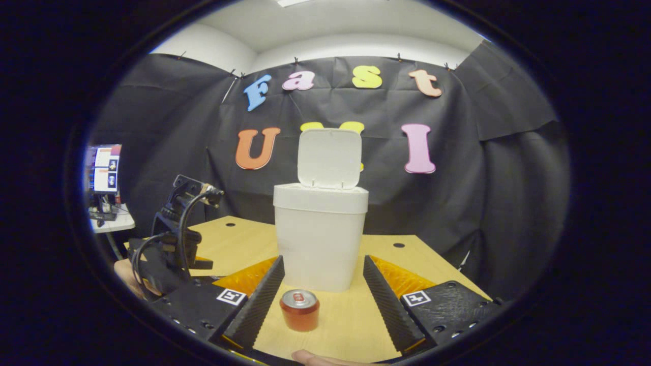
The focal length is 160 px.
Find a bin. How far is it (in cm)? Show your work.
Pixel: (320, 244)
Edge pixels: (274, 206), (366, 212)
Size in pixels = √((366 - 274)² + (212 - 206)²) = 92 px
Actual size ≈ 18.6 cm
Distance from the camera = focal length · actual size / size in pixels = 160 · 18.6 / 92 = 32.3 cm
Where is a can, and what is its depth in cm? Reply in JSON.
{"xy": [299, 309], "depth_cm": 17.6}
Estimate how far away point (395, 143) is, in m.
0.750
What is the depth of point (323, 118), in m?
0.837
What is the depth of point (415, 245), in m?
0.626
